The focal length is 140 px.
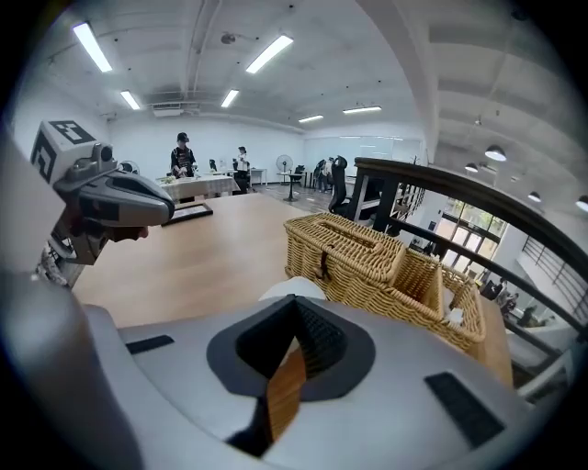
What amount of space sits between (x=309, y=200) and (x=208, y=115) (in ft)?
16.183

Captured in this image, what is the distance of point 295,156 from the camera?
22.110 ft

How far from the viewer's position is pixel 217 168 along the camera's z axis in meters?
5.020

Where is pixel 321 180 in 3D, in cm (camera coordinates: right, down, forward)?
(104.5, -208.6, 539.5)

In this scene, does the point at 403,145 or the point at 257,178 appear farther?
the point at 257,178

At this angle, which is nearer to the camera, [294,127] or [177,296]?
[177,296]

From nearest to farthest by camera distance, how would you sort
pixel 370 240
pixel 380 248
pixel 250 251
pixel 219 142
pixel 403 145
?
pixel 380 248
pixel 370 240
pixel 250 251
pixel 403 145
pixel 219 142

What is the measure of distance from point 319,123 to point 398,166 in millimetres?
6885

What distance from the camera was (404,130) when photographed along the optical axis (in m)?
3.318

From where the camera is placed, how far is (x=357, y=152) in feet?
15.420

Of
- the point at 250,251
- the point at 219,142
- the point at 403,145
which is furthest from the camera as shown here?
the point at 219,142

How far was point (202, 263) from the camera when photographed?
0.276 m

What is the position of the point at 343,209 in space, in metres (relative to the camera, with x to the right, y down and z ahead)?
(0.672, -0.309, 1.883)

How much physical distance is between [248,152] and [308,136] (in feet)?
10.018

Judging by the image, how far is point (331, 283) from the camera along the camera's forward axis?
19.3 centimetres

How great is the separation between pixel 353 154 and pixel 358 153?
0.235 metres

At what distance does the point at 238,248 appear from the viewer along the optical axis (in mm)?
346

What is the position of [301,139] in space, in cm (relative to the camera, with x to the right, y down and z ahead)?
(34.1, -484.0, 654.3)

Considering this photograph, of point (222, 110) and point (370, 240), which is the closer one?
point (370, 240)

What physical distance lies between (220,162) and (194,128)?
169.9 centimetres

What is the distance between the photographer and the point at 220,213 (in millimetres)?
552

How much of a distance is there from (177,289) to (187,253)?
0.119m

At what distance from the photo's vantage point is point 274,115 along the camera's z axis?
16.236 ft
